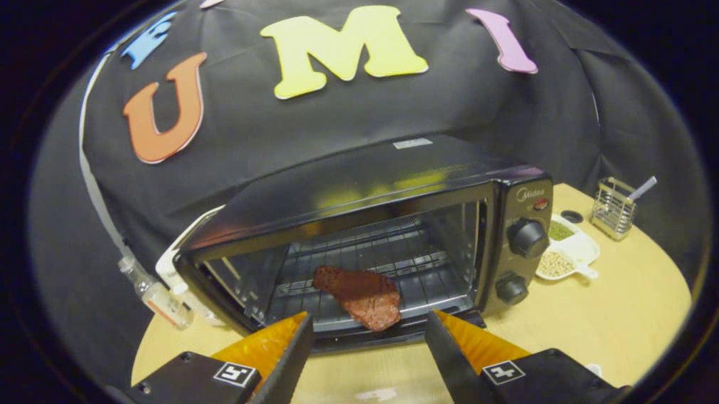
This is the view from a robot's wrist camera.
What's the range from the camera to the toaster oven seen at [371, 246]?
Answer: 13.5 inches
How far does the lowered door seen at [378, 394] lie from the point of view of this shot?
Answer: 5.9 inches
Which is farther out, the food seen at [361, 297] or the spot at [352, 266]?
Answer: the spot at [352, 266]
